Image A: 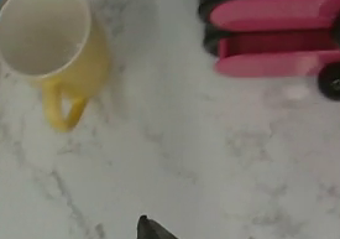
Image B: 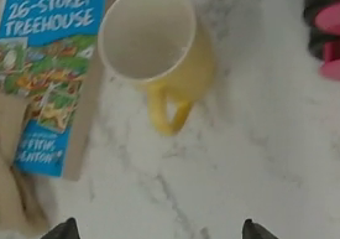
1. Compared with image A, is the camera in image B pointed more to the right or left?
left
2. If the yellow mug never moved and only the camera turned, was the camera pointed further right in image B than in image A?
no
